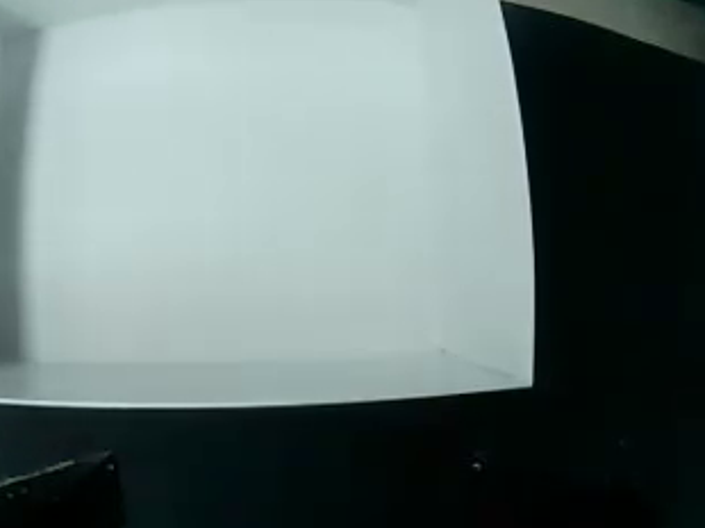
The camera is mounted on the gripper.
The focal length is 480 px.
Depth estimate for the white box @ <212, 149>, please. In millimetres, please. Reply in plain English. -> Around 340 mm.
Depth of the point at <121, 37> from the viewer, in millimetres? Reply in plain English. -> Approximately 334 mm.
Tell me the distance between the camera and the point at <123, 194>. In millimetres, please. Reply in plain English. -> Estimated at 329 mm.
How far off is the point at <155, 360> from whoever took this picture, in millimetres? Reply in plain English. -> 324 mm.
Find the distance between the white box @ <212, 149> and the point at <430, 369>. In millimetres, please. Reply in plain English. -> 219 mm or so.
